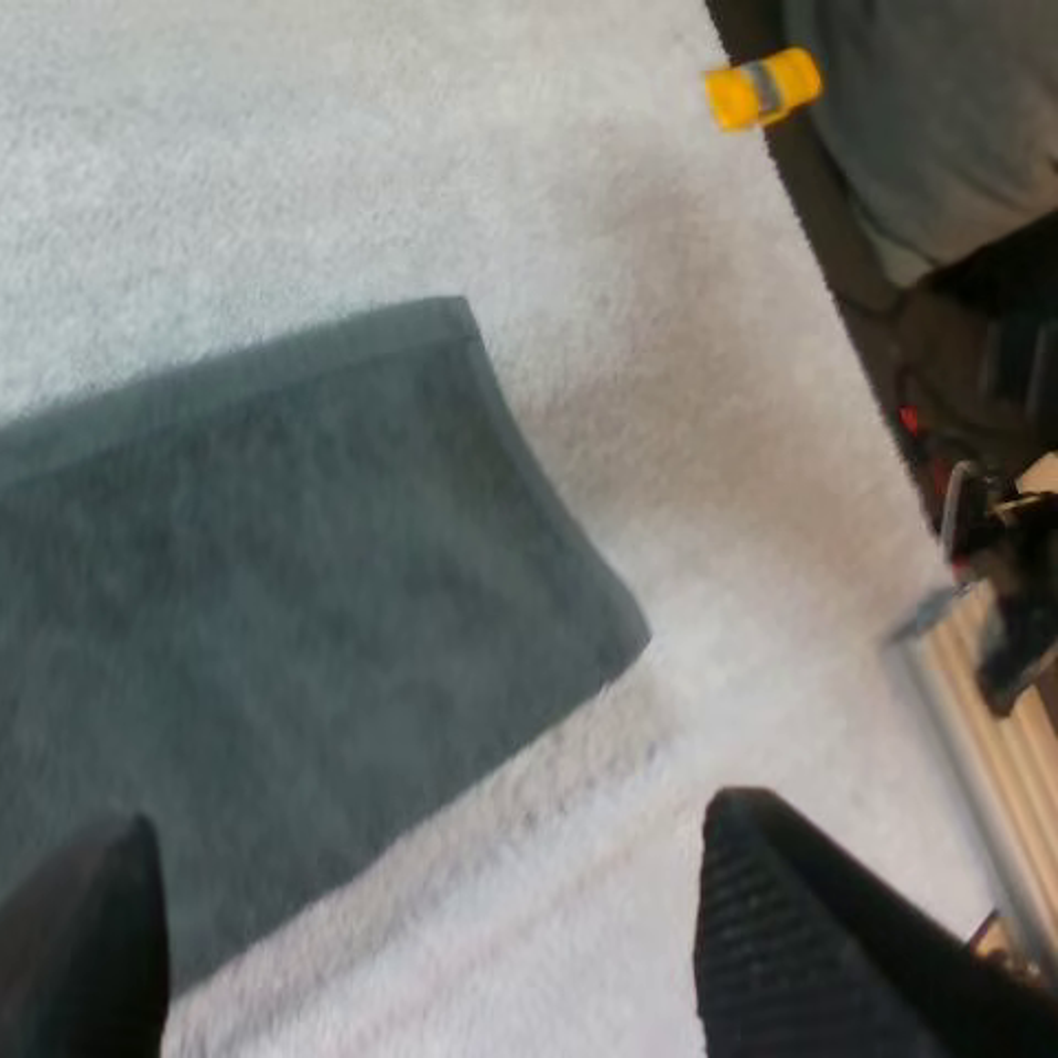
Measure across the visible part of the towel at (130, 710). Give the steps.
Actual size: about 14.2 cm
Opposite edges: (37, 418), (213, 971)
Apparent size = sqrt((213 - 37)^2 + (971 - 418)^2) = 580 px
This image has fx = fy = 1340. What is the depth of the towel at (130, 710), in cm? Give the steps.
Distance from the camera = focal length * actual size / apparent size = 1340 * 14.2 / 580 = 32.8 cm
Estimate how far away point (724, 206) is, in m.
0.585
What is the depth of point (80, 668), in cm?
32.4
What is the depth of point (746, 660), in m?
0.508
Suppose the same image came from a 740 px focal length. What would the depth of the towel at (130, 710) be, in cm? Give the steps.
Distance from the camera = focal length * actual size / apparent size = 740 * 14.2 / 580 = 18.1 cm
